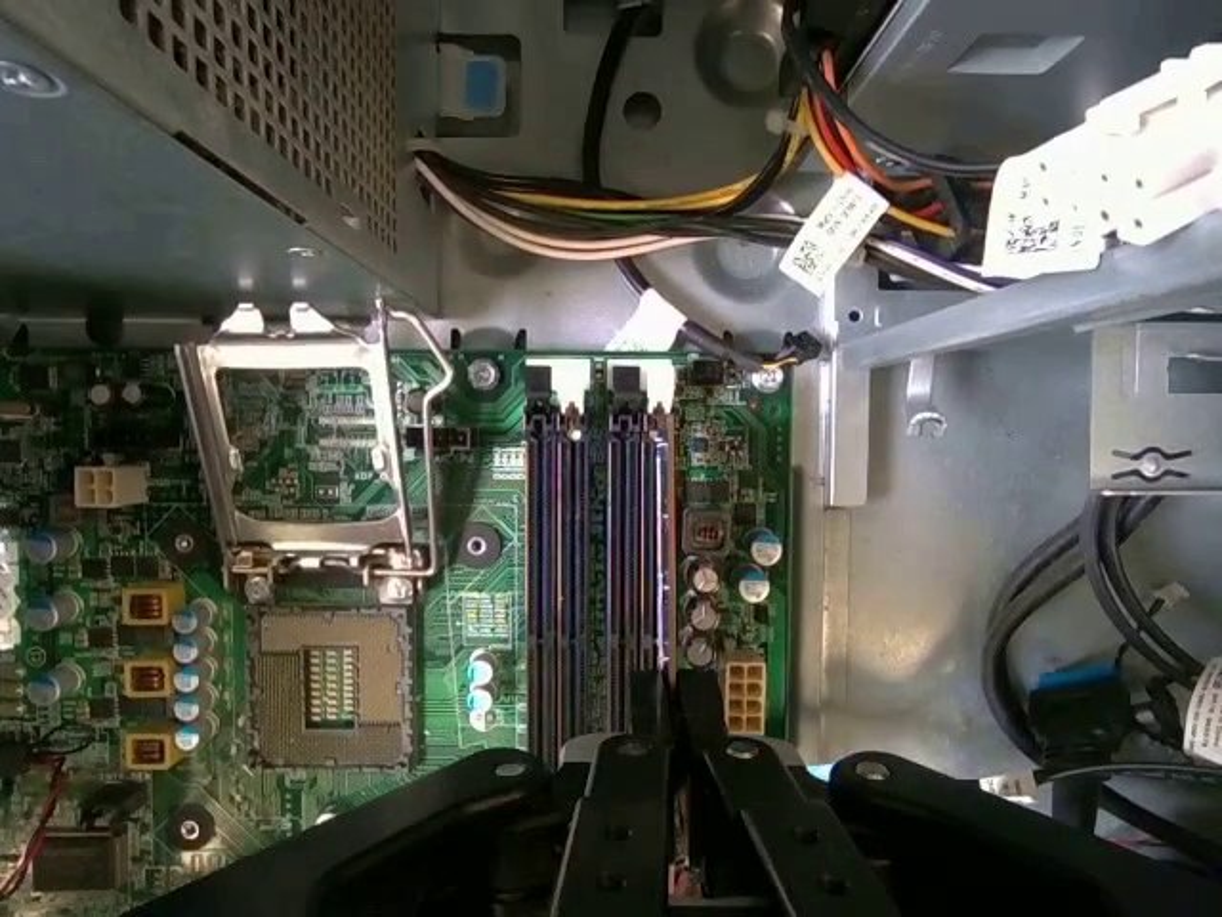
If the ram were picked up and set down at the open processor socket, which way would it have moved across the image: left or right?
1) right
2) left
2

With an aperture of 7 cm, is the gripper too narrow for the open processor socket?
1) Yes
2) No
2

